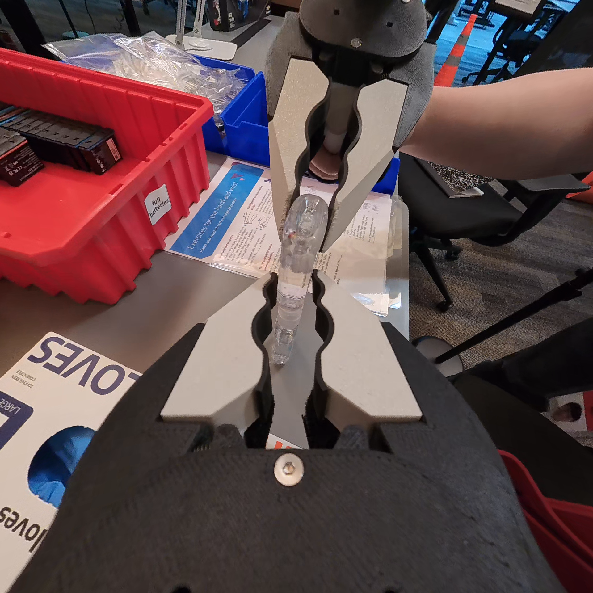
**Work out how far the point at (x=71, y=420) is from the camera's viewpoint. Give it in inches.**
about 6.1 inches

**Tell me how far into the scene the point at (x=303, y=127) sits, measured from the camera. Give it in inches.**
about 5.3 inches

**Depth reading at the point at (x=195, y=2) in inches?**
about 112.5 inches

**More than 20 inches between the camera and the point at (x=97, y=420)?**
no

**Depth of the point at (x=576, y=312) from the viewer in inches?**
about 53.5 inches

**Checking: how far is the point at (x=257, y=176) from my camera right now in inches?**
about 16.0 inches

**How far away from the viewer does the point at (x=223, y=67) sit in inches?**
about 19.4 inches

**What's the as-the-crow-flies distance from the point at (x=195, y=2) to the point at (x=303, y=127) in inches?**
about 174.0 inches

